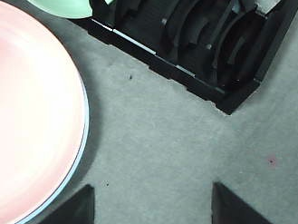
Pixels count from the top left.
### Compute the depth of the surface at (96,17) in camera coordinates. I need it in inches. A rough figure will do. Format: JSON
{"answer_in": 15}

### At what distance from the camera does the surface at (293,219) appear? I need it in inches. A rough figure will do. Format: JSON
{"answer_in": 15}

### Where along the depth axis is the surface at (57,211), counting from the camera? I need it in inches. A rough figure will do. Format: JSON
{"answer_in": 4}

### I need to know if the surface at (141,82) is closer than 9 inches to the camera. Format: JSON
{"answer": false}

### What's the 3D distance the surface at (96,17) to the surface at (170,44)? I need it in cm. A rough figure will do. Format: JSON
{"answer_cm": 7}

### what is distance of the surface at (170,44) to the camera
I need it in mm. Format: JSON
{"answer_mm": 383}

